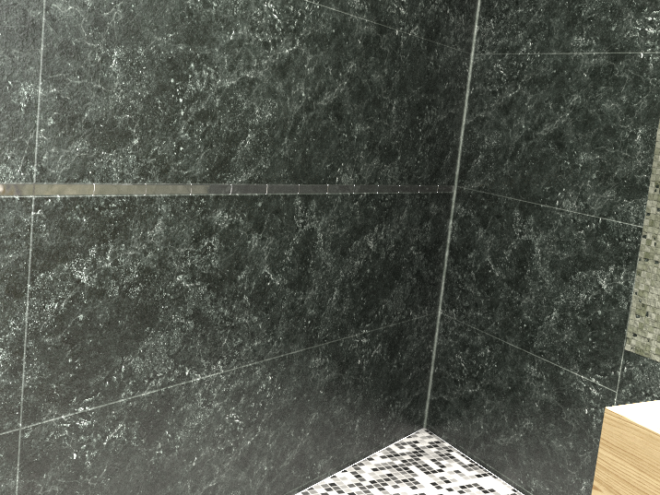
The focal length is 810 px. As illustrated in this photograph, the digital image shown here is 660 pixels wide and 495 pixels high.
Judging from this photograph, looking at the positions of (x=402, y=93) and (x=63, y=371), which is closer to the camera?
(x=63, y=371)

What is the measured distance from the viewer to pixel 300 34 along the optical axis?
2414mm

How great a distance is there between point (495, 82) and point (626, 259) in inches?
38.7

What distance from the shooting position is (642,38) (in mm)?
2470

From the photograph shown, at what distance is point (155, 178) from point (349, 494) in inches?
54.7

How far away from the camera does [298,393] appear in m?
2.73

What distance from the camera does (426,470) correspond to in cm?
310

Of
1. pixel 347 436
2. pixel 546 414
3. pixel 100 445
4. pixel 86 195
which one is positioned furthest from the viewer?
pixel 347 436

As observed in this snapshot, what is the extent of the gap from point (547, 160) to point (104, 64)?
5.29 feet

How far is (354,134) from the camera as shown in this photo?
272cm

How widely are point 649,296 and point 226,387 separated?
1.32 m

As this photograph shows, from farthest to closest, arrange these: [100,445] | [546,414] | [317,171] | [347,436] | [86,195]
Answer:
[347,436] > [546,414] > [317,171] > [100,445] > [86,195]

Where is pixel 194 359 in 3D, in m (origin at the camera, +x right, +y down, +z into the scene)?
(-0.37, 0.31, 2.31)

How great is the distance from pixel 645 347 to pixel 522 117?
1020 mm

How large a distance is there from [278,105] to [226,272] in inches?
20.0

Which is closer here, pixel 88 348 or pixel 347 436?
pixel 88 348

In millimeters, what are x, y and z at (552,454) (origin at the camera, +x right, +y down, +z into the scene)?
(792, 743, 2805)

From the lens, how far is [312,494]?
112 inches

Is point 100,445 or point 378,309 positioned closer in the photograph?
point 100,445

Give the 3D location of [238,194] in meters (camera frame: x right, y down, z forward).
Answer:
(-0.25, -0.15, 2.33)

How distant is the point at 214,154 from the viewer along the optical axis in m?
2.23

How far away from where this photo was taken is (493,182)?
314 centimetres

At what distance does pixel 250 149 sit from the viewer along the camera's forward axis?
2.33 meters
